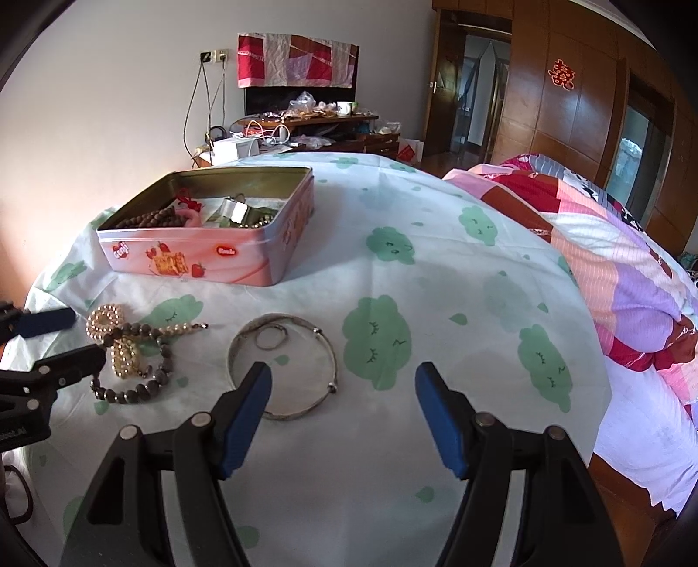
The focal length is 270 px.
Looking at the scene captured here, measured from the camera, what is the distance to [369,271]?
0.207 metres

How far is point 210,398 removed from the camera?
12.4cm

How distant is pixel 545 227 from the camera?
1.331 feet

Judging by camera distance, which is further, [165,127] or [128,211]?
[165,127]

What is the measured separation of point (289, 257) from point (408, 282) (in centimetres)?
9.6

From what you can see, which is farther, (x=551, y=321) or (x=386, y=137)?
(x=386, y=137)

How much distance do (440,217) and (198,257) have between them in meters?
0.247

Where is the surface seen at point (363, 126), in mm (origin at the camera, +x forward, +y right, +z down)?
(1582, 159, -1184)

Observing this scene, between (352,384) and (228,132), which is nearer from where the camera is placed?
(352,384)

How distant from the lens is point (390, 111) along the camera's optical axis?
2075 mm

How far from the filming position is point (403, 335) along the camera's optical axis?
6.37 inches

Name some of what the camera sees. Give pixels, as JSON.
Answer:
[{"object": "patchwork quilt", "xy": [610, 271]}, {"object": "silver bangle", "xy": [284, 371]}, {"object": "small ring", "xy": [271, 338]}, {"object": "cluttered desk", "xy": [306, 127]}]

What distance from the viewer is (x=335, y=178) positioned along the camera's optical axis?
350mm

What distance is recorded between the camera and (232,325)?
0.537 ft

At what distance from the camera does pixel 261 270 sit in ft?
0.592

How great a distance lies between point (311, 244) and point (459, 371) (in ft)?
0.524

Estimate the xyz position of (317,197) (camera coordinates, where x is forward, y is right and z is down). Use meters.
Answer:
(0.307, -0.028, -0.121)

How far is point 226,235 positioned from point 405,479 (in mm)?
173
